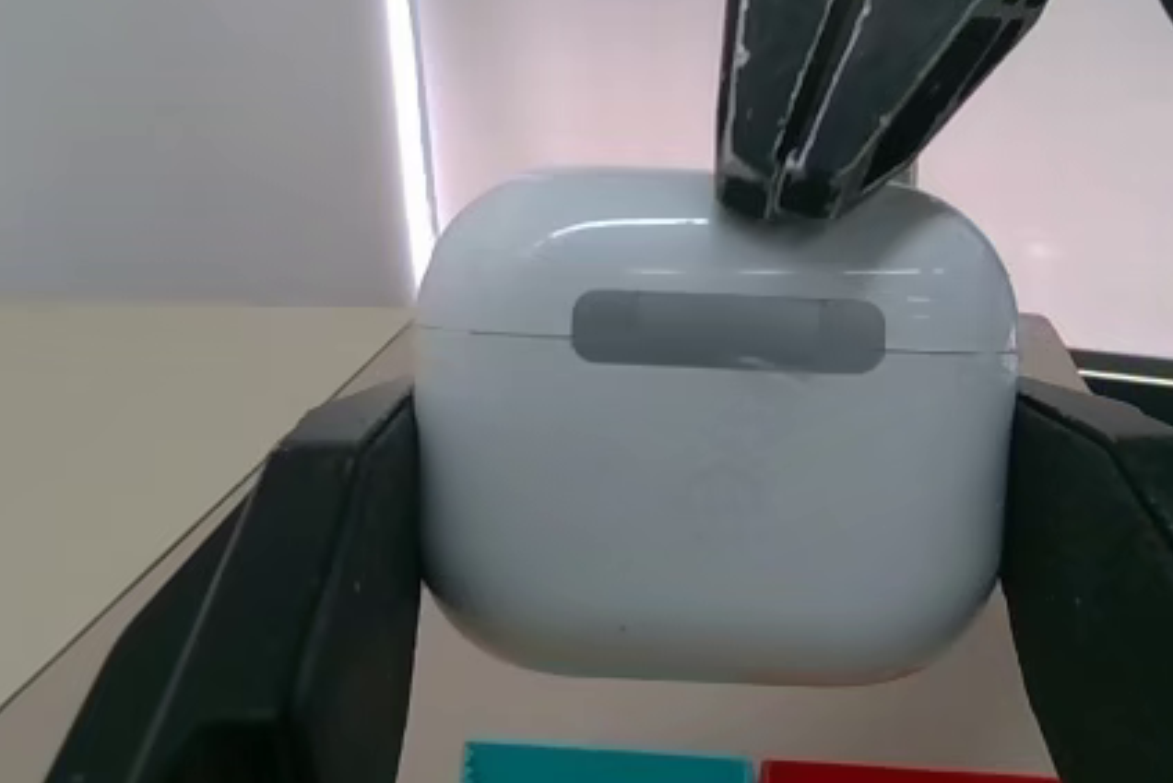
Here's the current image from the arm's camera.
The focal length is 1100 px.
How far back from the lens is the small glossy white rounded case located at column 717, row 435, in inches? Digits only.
3.4
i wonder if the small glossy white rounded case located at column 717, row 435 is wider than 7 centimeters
Nope.
